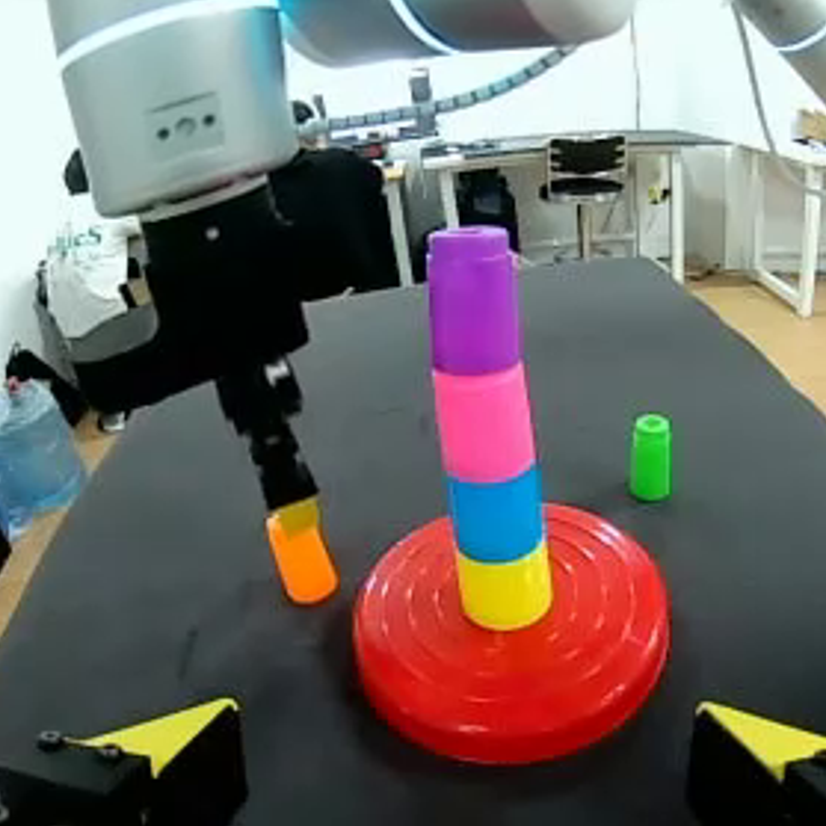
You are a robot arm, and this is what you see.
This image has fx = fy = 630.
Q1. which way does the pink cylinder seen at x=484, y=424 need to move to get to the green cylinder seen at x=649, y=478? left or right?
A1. right

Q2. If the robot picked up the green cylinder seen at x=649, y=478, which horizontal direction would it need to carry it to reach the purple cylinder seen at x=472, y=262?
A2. left

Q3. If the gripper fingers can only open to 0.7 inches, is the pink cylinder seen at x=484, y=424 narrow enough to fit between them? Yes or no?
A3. No.

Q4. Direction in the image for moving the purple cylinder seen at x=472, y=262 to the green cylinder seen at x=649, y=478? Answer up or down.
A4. down

